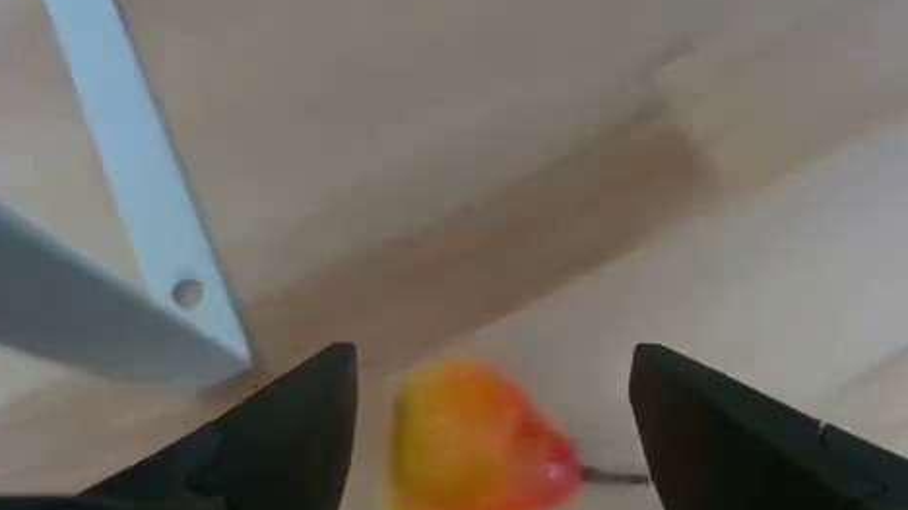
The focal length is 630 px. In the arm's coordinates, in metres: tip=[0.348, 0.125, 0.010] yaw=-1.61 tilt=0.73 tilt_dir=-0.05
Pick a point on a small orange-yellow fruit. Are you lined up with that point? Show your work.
Small orange-yellow fruit: pixel (470, 458)
Spot straight below the gripper: (504, 376)
Gap right in the picture ≈ -0.006 m
Gap up in the picture ≈ -0.015 m
Picture right, in the arm's axes = (cos(yaw), sin(yaw)) = (cos(-1.61), sin(-1.61)) = (-0.039, -0.999)
Picture up, in the arm's axes = (-sin(yaw), cos(yaw)) = (0.999, -0.039)
Move = gap right * picture right + gap up * picture up = -0.006 * (-0.039, -0.999) + (-0.015) * (0.999, -0.039) = (-0.015, 0.007) m
Goal = tip + move = (0.348, 0.125) + (-0.015, 0.007) = (0.333, 0.132) m
Length of the move = sqrt((-0.015)^2 + 0.007^2) = 0.017 m
Lined up (within 0.02 m)? 0.017 < 0.02, so yes
